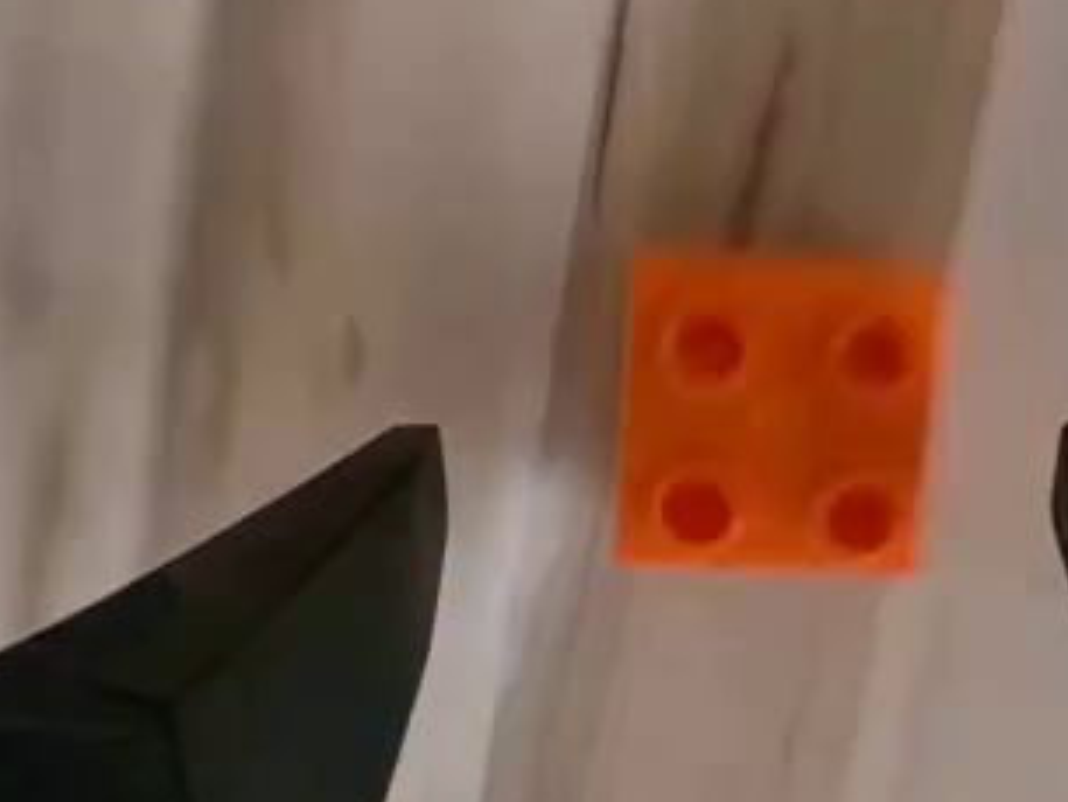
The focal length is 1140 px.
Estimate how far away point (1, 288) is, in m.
0.12
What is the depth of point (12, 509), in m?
0.13
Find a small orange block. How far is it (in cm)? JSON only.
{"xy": [779, 344], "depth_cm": 11.3}
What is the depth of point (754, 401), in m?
0.11
